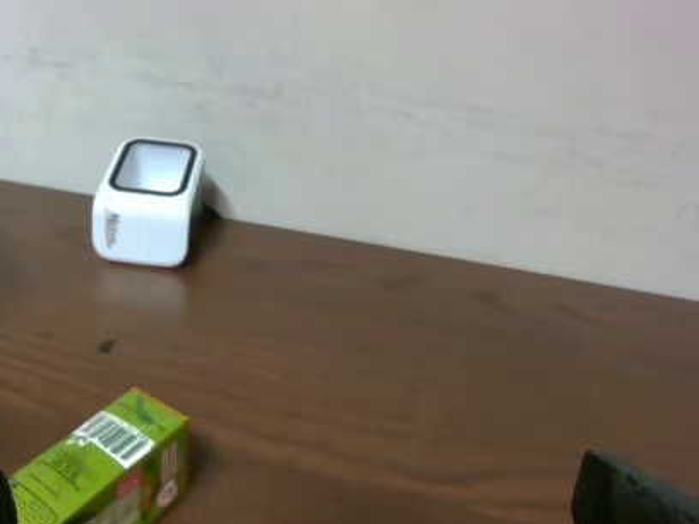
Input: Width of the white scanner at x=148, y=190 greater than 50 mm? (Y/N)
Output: Y.
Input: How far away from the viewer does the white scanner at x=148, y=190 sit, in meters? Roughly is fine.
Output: It's about 0.49 m away.
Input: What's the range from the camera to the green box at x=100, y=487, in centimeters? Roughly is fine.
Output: It's 22 cm away.
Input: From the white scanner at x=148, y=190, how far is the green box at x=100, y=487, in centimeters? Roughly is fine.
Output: Around 32 cm.
